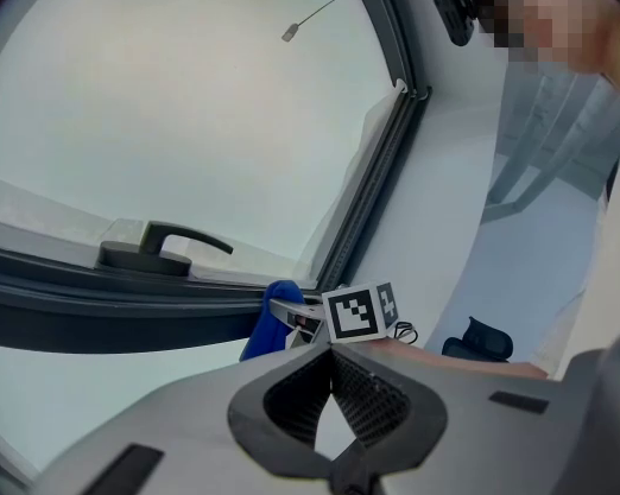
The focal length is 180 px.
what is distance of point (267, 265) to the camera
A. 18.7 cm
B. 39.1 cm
B

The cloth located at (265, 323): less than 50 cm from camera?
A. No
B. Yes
B

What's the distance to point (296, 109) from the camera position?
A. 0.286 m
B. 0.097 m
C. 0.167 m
A

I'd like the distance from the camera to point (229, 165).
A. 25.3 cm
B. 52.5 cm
A

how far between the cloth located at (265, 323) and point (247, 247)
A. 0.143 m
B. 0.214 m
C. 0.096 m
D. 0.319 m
A

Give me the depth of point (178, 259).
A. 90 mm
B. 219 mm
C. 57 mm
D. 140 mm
B

